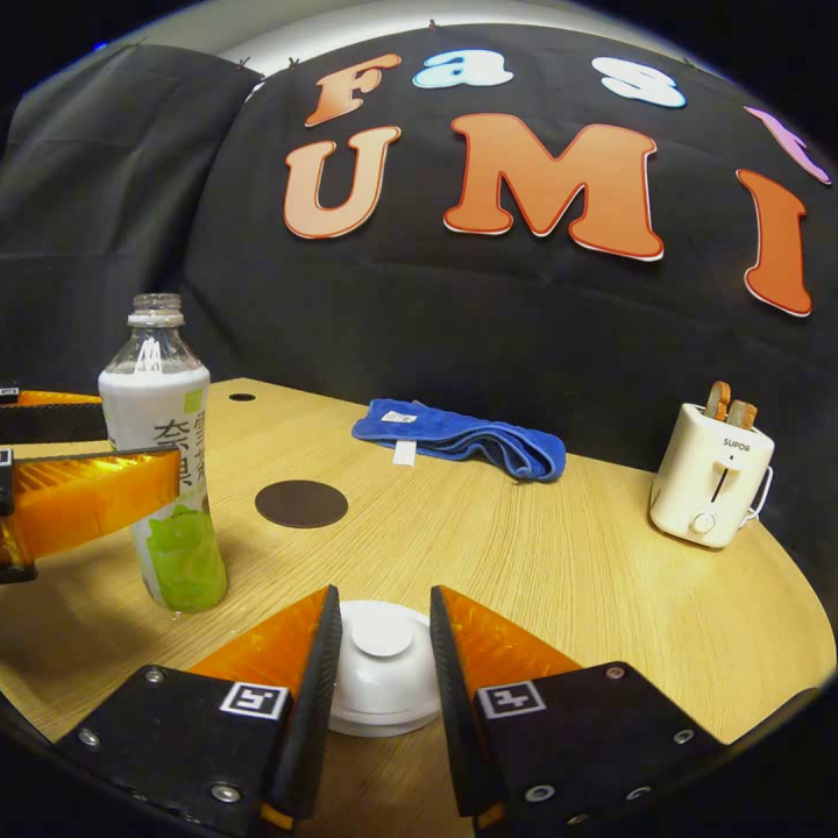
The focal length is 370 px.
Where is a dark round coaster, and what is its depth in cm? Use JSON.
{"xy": [300, 504], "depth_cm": 35.6}
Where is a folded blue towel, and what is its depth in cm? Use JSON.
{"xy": [462, 437], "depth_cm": 51.8}
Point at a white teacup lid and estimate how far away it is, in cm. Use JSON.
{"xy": [382, 663], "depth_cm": 11.1}
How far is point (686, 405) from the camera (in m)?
0.374
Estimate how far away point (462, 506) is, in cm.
38.3
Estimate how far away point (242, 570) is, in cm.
24.5
